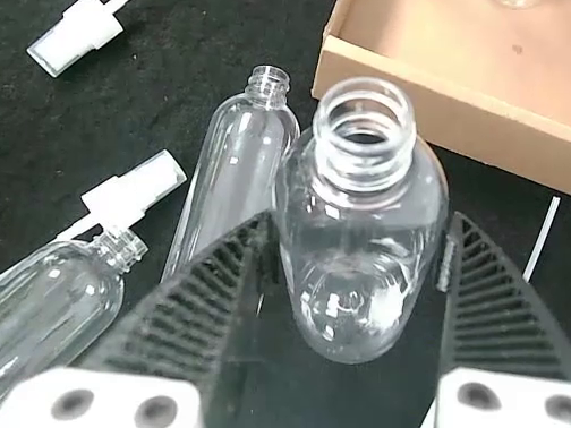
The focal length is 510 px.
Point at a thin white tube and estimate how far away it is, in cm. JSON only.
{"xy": [544, 237], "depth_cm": 25.2}
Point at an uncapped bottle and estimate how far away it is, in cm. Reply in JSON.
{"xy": [360, 190], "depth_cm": 11.0}
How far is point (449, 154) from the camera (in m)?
0.26
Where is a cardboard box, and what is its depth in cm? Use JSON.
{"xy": [471, 127], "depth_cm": 23.2}
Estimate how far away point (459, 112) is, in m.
0.23
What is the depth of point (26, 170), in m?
0.23
